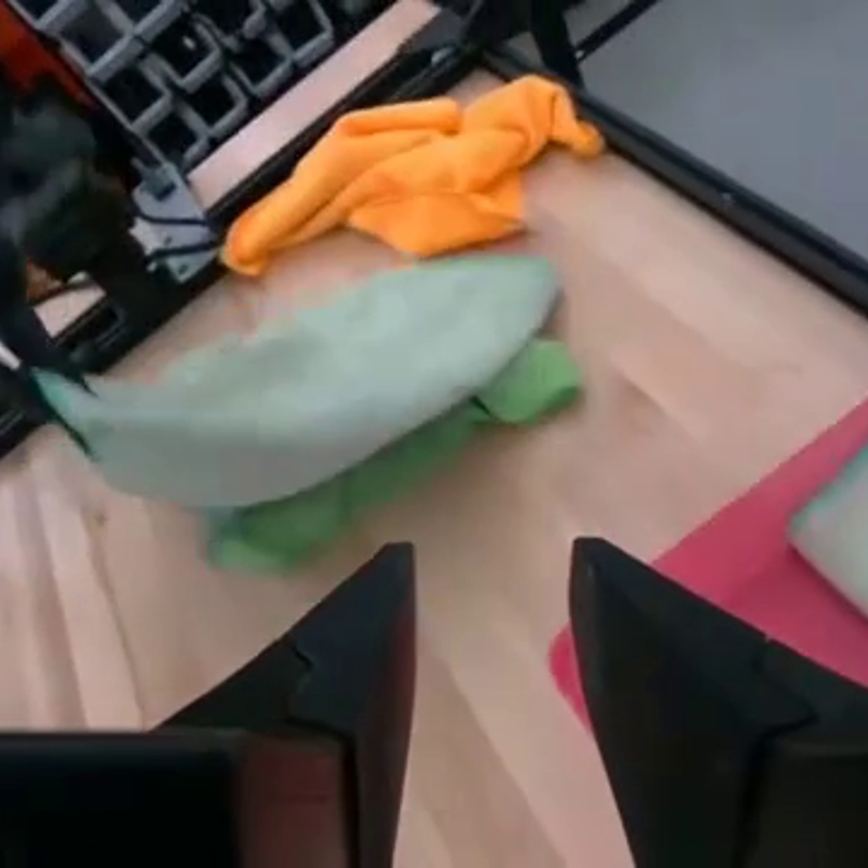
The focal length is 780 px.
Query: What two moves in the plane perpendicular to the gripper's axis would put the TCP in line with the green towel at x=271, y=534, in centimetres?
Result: Move 11 cm to the left and 19 cm down.
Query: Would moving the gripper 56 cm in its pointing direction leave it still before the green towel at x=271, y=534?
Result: no
